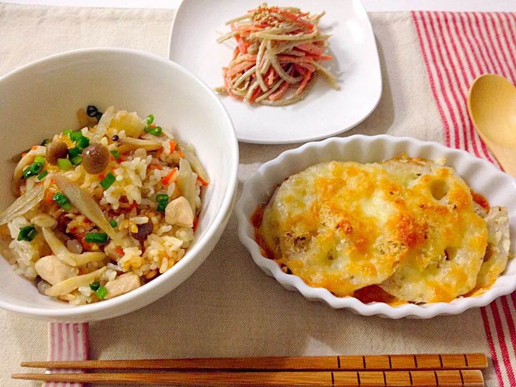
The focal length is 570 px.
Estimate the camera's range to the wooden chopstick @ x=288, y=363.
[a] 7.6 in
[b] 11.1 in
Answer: b
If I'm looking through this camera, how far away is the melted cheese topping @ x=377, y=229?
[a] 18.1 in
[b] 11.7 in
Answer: b
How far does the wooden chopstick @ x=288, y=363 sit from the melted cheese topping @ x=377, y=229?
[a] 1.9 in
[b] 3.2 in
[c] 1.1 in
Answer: b
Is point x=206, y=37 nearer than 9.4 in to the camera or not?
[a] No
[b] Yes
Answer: a
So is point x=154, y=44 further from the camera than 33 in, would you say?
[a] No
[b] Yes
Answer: a
